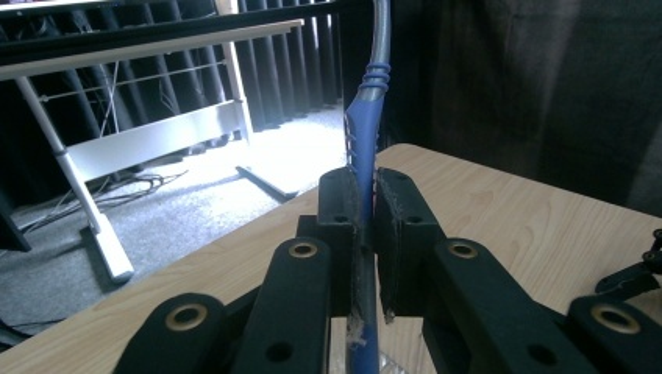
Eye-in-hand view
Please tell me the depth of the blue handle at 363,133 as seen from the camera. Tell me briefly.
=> The range from the camera to the blue handle at 363,133 is 10.0 cm.
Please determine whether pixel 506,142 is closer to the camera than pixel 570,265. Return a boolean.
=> False
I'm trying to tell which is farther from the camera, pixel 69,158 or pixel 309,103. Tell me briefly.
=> From the camera's viewpoint, the farther of pixel 69,158 and pixel 309,103 is pixel 309,103.
